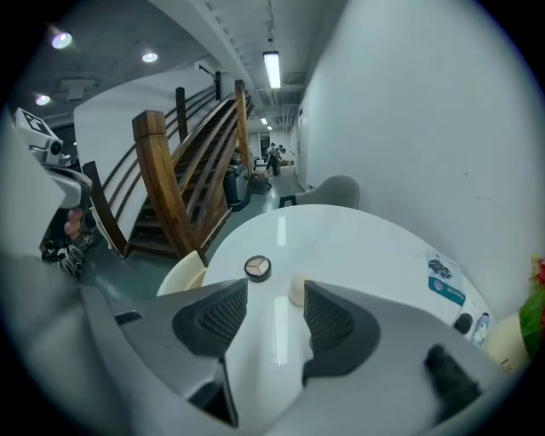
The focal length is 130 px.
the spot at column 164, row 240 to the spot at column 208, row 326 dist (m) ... 1.780
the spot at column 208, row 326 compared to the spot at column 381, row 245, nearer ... spot at column 208, row 326
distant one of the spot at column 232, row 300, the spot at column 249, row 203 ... spot at column 249, row 203
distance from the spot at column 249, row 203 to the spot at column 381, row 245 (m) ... 2.344
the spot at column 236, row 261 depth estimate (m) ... 0.256
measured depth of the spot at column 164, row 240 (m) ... 1.249
